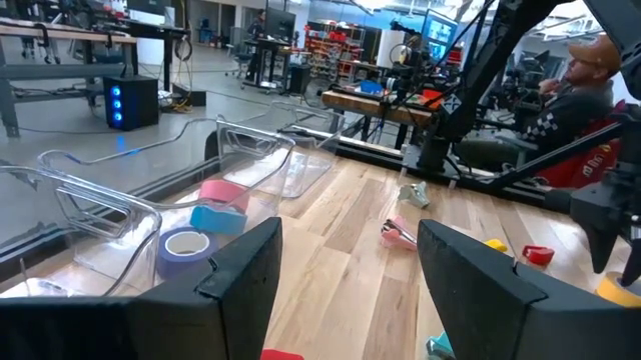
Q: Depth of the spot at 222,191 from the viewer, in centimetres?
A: The spot at 222,191 sits about 39.8 centimetres away.
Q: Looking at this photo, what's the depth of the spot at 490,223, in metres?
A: Depth: 0.574 metres.
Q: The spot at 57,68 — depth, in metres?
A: It's about 3.048 metres away.
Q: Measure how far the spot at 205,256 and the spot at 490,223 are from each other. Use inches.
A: approx 19.0 inches
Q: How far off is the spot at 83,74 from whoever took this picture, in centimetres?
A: Estimated at 324.2 centimetres.
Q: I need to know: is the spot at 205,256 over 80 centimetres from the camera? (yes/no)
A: no
